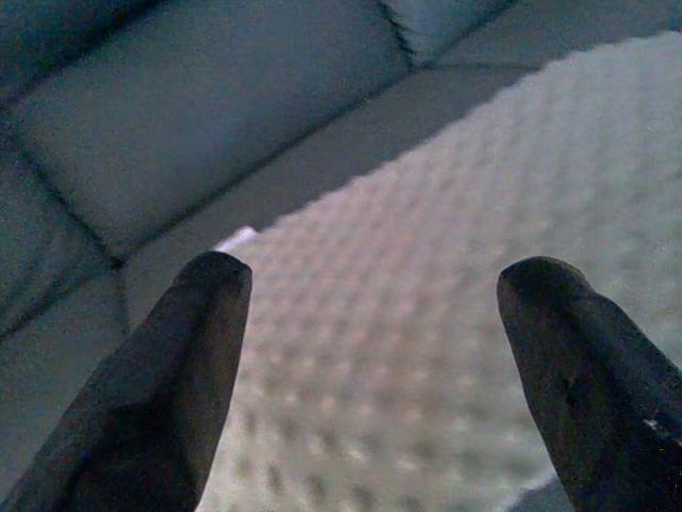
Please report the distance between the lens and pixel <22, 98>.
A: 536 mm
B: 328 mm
A: 536 mm
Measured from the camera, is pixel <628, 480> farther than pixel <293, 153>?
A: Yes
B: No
B: No
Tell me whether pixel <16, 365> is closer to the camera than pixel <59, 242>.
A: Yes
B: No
A: Yes
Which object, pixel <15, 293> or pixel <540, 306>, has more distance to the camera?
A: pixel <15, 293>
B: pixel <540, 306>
A: pixel <15, 293>
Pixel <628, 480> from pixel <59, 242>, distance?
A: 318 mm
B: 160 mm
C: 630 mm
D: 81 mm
C: 630 mm
